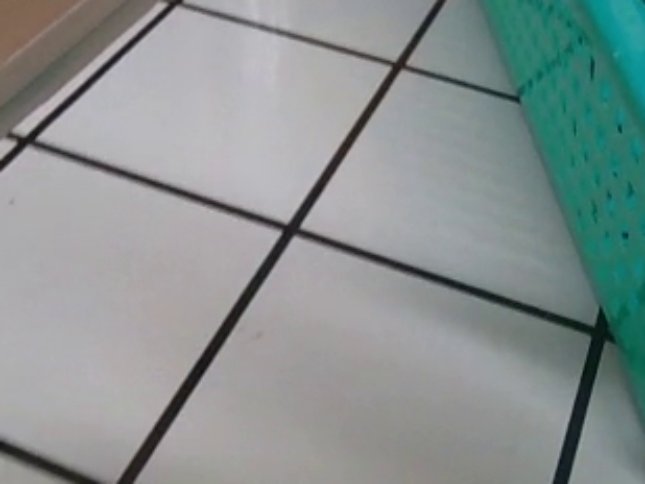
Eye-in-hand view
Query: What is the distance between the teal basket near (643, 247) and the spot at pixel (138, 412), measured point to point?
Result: About 13.2 centimeters
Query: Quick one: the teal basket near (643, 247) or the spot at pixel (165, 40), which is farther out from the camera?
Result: The spot at pixel (165, 40)
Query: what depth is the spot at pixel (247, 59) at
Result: About 32.9 centimeters
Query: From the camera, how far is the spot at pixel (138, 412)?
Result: About 21.5 centimeters
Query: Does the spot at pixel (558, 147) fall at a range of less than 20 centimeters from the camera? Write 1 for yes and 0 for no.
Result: 0
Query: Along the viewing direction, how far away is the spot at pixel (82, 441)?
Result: About 20.8 centimeters
